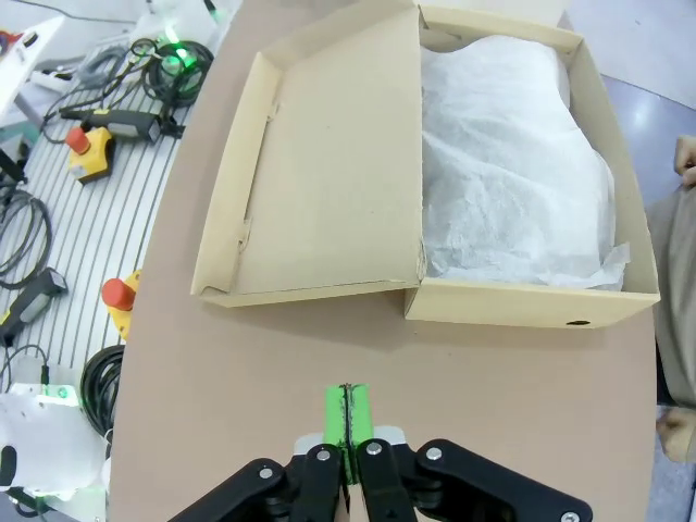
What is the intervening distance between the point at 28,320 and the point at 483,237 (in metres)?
0.70

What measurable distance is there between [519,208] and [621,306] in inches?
4.77

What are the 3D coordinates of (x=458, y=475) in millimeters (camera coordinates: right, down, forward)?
(28, 52, 87)

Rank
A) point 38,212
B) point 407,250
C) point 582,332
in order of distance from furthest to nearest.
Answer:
point 38,212
point 582,332
point 407,250

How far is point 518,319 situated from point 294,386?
8.64 inches

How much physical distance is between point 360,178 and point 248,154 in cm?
17.2

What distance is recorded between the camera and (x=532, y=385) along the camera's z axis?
35.0 centimetres

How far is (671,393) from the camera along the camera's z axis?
0.44m

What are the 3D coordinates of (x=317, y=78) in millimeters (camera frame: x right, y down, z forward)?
(-37, -224, 429)

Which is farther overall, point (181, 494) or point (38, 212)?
point (38, 212)

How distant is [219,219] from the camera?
387 millimetres

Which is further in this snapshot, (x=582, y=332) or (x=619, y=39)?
(x=619, y=39)

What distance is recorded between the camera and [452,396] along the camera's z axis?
1.153 feet

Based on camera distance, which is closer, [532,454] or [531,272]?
[531,272]

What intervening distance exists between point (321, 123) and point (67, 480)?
0.57 m

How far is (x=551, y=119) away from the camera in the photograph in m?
0.31

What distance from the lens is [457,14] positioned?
0.37m

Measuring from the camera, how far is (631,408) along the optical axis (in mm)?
332

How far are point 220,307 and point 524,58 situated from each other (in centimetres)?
40.8

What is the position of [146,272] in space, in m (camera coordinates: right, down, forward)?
(-0.228, 0.004, 0.407)

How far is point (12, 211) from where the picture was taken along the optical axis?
24.76 inches

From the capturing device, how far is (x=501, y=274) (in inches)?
11.59

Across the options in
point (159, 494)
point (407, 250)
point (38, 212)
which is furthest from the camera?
point (38, 212)
